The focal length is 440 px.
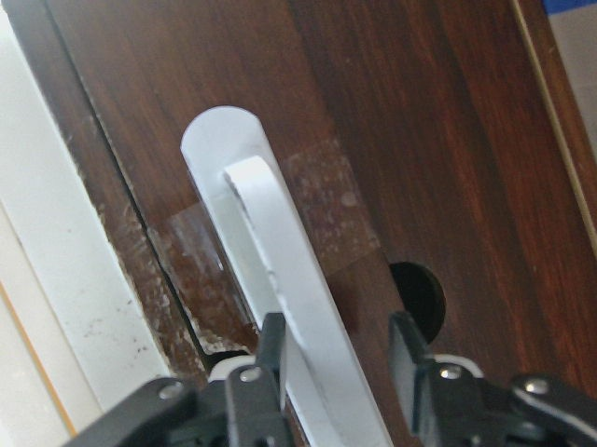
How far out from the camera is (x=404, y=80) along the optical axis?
0.584ft

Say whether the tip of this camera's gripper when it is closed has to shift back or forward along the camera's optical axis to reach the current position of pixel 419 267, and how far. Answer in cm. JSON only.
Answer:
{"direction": "forward", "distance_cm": 2.2}

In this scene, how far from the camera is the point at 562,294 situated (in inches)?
7.75

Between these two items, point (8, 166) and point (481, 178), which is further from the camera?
point (481, 178)

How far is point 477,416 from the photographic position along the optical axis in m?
0.08

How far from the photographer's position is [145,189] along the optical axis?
5.99 inches

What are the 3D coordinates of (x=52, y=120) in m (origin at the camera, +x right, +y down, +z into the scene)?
(-0.089, -0.036, 0.153)

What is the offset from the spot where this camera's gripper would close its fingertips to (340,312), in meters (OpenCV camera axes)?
(0.002, -0.003, 0.010)

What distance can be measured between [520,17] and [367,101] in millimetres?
81

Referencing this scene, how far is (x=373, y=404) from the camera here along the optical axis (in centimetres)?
14.1

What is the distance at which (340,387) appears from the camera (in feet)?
0.45

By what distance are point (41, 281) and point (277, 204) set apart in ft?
0.30

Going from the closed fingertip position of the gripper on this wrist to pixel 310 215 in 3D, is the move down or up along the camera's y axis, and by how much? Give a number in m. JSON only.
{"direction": "up", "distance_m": 0.041}

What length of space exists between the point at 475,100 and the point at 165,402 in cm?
16.4

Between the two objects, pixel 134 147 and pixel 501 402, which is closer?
pixel 501 402

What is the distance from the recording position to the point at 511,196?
0.19 meters

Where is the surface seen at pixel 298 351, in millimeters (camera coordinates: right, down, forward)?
(-3, 45, 150)

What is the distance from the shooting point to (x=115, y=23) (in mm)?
149

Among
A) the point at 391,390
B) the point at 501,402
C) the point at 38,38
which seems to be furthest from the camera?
the point at 391,390

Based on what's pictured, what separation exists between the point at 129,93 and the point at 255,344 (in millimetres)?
100

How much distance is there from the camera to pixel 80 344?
157 millimetres

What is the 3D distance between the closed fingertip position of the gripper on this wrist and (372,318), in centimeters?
2.1

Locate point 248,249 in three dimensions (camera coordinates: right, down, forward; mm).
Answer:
(-20, 10, 154)

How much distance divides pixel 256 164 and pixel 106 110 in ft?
0.19

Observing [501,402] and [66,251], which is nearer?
[501,402]

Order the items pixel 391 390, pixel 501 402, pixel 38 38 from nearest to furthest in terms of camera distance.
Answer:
pixel 501 402
pixel 38 38
pixel 391 390

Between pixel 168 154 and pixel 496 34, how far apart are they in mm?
146
